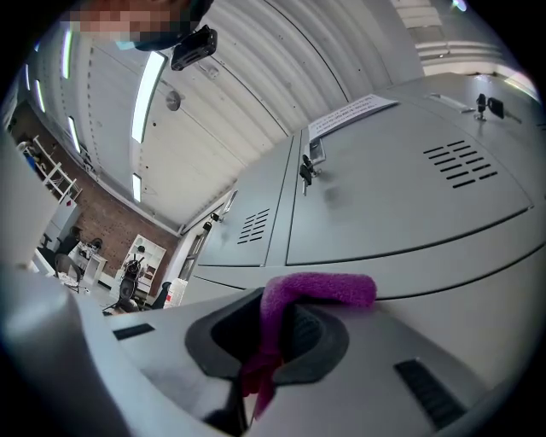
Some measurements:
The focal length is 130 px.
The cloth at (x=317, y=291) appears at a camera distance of 8.0 cm.
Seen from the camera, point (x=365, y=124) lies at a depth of 16.9 cm.
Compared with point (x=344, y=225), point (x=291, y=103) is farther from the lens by 90.9 cm.
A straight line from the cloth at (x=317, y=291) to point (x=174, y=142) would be 241.6 cm long.
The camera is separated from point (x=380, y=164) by 11.6 cm.
